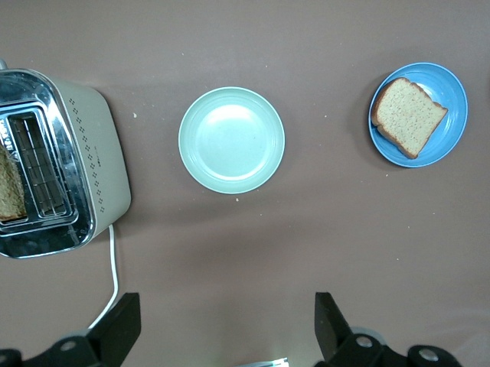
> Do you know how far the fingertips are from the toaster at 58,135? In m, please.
around 0.346 meters
